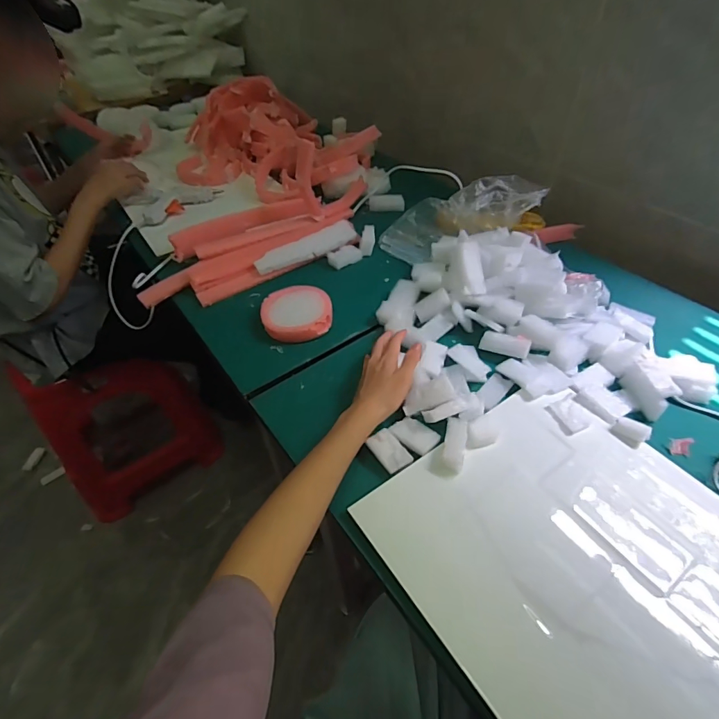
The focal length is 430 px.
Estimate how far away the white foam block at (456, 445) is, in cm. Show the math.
Edges: (459, 418), (450, 472)
Real size ≈ 5.7 cm
Size in the image = √((459 − 450)² + (472 − 418)²) = 55 px
Distance = focal length × real size / size in the image = 430 × 5.7 / 55 = 44.6 cm
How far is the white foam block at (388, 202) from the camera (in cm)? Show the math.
Edges: (367, 203), (405, 203)
Real size ≈ 7.3 cm
Size in the image = 405 − 367 = 38 px
Distance = focal length × real size / size in the image = 430 × 7.3 / 38 = 82.6 cm
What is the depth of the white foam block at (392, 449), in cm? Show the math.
Edges: (375, 434), (403, 468)
Real size ≈ 4.8 cm
Size in the image = √((403 − 375)² + (468 − 434)²) = 44 px
Distance = focal length × real size / size in the image = 430 × 4.8 / 44 = 46.9 cm
